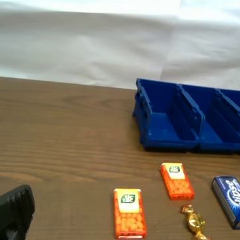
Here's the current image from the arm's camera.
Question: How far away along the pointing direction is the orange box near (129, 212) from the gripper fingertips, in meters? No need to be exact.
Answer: 0.12 m.

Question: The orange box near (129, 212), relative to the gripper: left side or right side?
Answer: Left.

